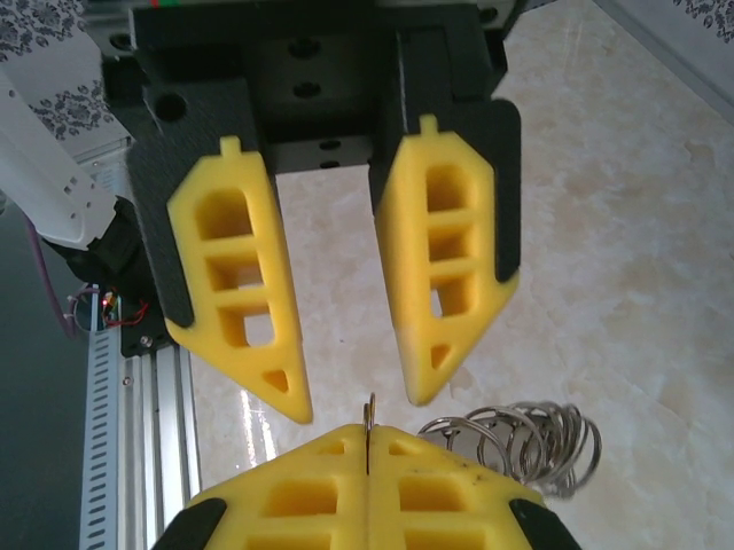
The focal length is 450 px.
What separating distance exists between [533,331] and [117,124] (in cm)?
70.7

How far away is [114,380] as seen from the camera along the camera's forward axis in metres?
0.526

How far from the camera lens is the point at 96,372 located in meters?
0.536

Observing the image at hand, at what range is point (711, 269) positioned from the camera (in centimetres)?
45.9

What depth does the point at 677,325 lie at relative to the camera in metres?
0.438

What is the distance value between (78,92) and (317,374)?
1.871ft

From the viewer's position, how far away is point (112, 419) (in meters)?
0.502

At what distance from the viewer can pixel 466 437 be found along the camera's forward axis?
0.413 m

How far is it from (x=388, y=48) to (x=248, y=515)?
0.092m

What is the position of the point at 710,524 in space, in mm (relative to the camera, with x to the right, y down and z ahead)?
(275, 196, 358)

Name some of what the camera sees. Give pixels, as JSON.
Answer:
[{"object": "keyring", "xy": [528, 440]}]

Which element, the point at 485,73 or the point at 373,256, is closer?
the point at 485,73

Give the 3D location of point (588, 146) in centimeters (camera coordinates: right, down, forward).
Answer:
(28.0, -16.9, 56.6)

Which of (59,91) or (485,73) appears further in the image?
(59,91)

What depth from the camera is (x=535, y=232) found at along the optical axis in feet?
1.707

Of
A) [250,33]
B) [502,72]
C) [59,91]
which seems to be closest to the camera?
[250,33]

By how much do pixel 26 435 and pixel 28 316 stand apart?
0.557ft

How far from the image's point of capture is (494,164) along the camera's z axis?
9.7 cm
